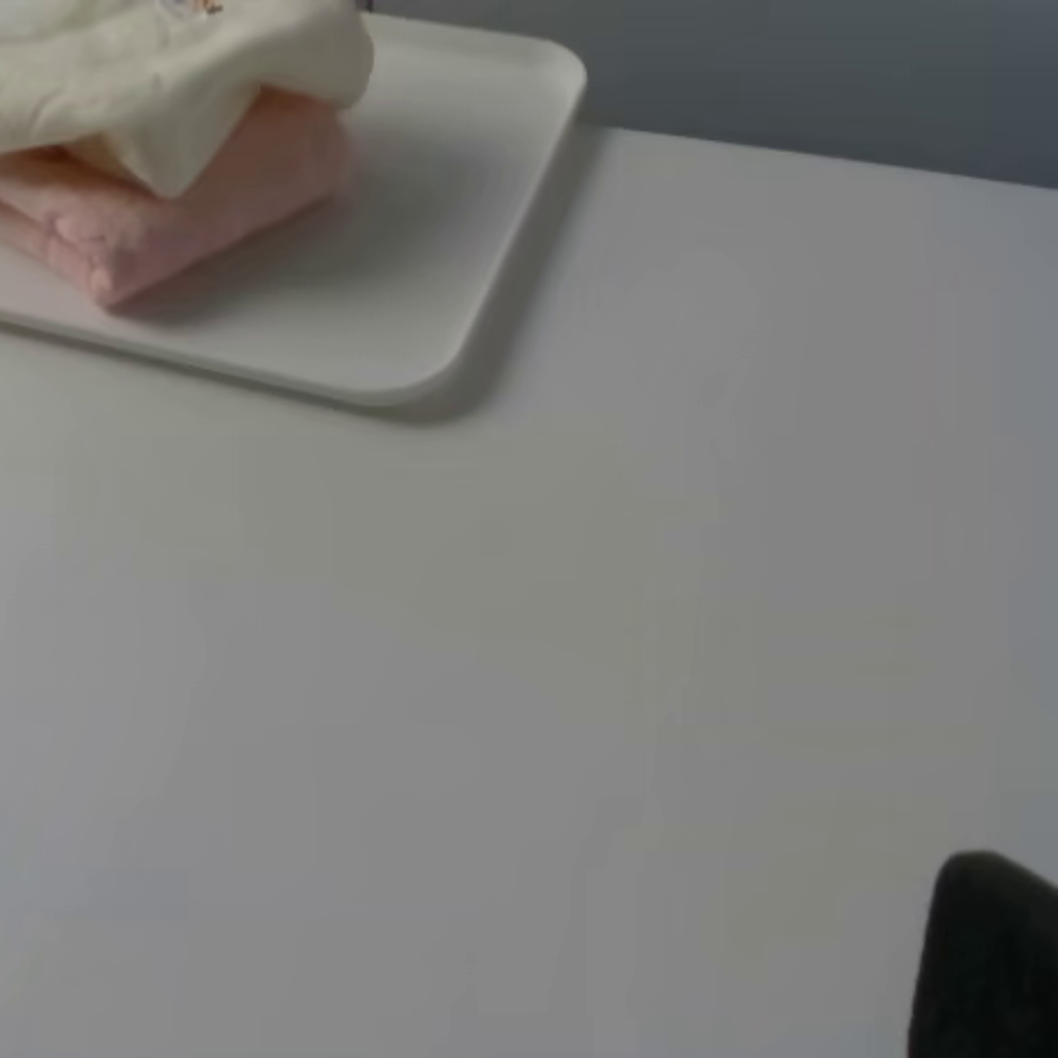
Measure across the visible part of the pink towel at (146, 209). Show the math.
Real size ≈ 14.9 cm
Edge pixels: (3, 242), (350, 164)
Apparent size = sqrt((350 - 3)^2 + (242 - 164)^2) = 356 px
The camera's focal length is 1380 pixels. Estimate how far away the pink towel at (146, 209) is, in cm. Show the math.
Depth = focal length * real size / apparent size = 1380 * 14.9 / 356 = 57.8 cm
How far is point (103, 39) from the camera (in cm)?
53.0
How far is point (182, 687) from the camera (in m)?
0.444
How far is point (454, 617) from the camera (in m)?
0.461
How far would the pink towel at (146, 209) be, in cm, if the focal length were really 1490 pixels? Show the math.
Depth = focal length * real size / apparent size = 1490 * 14.9 / 356 = 62.4 cm
